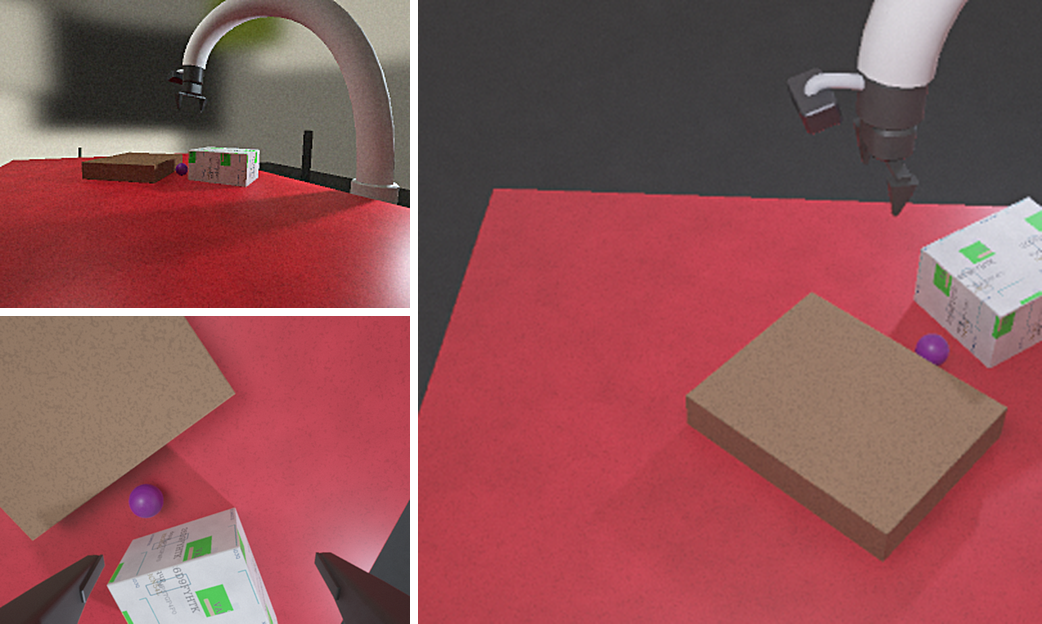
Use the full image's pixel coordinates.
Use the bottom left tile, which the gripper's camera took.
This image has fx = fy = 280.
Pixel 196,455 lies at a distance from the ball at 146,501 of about 69 mm.
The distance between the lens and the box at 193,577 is 244 mm.
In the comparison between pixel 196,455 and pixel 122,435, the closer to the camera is pixel 122,435.
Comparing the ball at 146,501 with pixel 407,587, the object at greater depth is pixel 407,587.
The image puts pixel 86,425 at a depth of 246 mm.
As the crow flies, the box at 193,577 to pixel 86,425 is 161 mm.
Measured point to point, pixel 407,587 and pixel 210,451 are 1444 mm apart.
